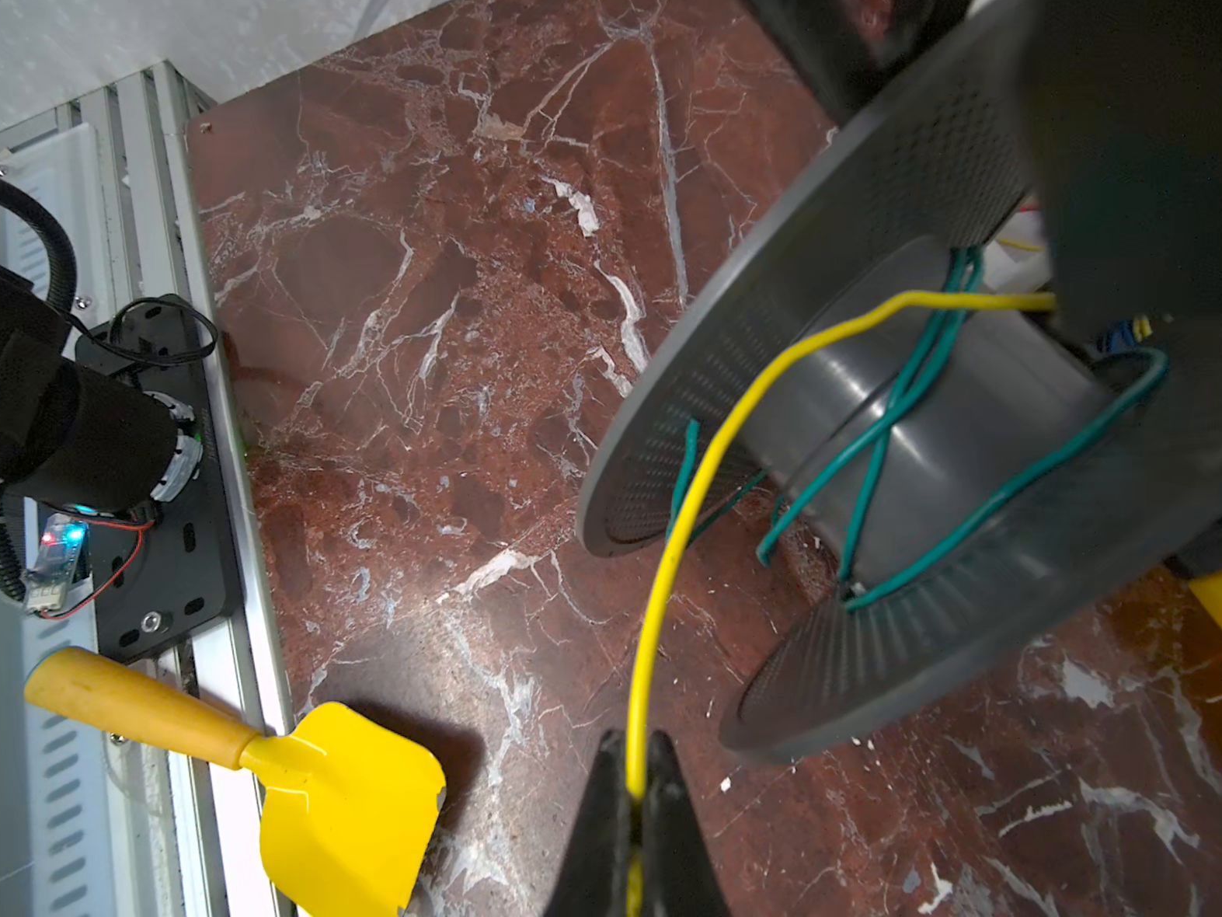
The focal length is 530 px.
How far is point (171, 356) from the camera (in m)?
0.312
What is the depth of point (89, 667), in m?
0.244
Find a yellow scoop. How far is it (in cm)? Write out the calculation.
Pixel: (354, 786)
Edges: (42, 660), (421, 860)
Size in pixels = √((421 − 42)² + (860 − 660)²) = 429 px
Real size ≈ 19.7 cm
Distance = focal length × real size / size in pixels = 530 × 19.7 / 429 = 24.3 cm
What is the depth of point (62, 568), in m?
0.284
